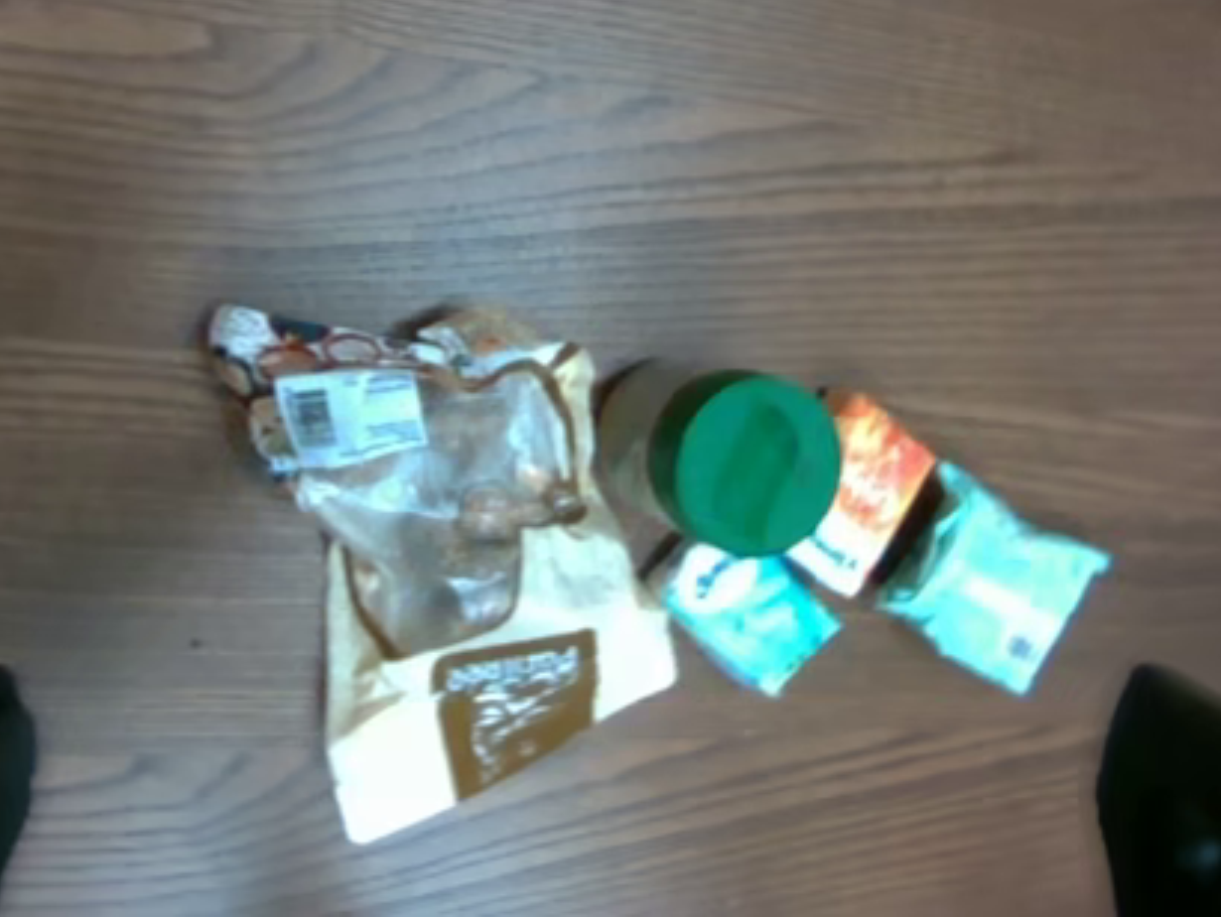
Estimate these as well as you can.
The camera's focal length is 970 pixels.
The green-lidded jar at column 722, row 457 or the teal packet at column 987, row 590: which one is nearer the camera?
That's the green-lidded jar.

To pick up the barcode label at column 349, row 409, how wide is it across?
I'd put it at 4.9 centimeters.

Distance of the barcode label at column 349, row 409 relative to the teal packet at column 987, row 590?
About 30.2 centimeters, straight-line.

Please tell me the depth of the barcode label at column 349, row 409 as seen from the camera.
34.6 centimeters, roughly.

